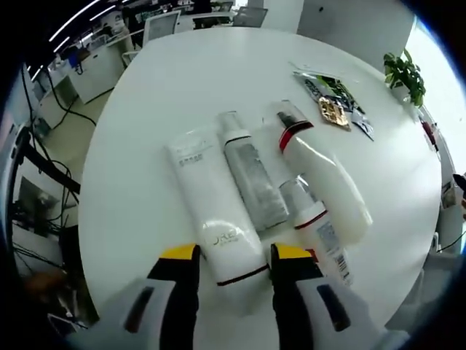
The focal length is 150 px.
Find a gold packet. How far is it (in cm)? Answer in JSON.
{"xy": [332, 112], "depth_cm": 20.5}
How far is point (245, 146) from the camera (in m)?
0.134
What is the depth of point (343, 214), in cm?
10.6
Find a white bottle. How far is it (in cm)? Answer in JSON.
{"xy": [264, 203], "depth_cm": 11.5}
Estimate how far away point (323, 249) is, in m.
0.100
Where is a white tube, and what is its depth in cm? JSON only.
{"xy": [228, 240], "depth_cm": 10.2}
